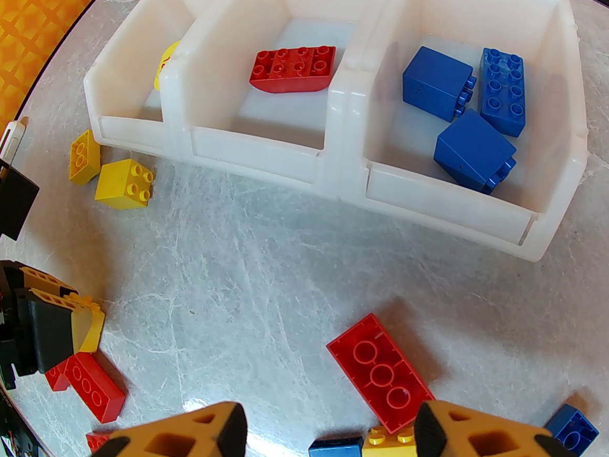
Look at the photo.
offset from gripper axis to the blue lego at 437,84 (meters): 0.07 to the right, 0.08 up
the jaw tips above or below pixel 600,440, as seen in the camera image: above
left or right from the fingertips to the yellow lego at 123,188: left
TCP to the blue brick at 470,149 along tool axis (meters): 0.13
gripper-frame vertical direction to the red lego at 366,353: down
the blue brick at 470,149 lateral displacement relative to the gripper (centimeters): 8 to the right
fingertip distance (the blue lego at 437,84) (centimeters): 19
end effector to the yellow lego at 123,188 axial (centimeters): 17
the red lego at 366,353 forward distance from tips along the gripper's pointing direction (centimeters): 8
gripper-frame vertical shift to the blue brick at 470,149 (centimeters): 4 up
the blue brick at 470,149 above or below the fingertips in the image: above
